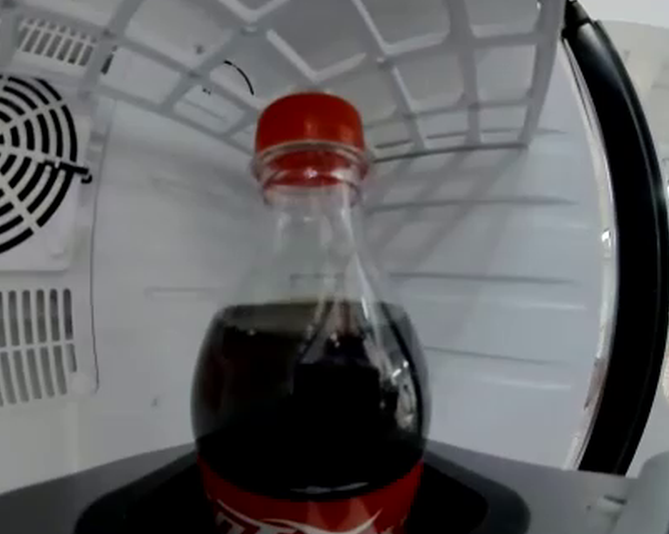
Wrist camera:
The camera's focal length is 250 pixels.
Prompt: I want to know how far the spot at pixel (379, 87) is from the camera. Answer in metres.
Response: Approximately 0.160 m.

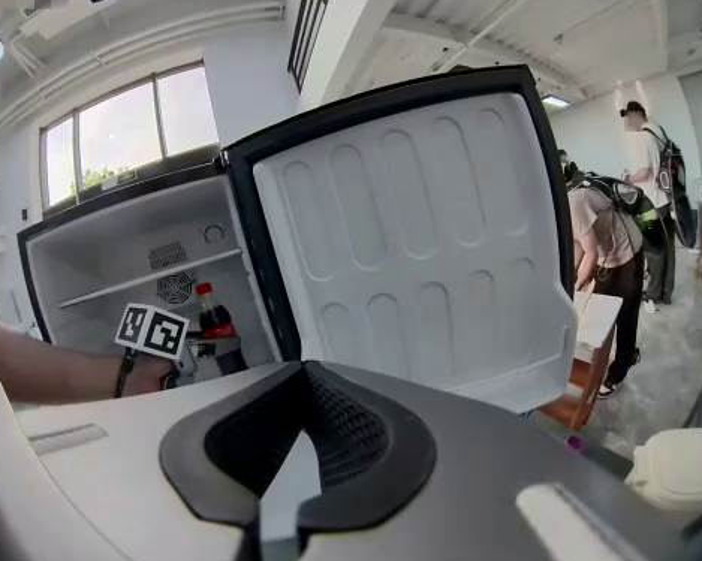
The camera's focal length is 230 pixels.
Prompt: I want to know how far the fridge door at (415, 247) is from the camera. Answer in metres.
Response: Approximately 0.258 m.

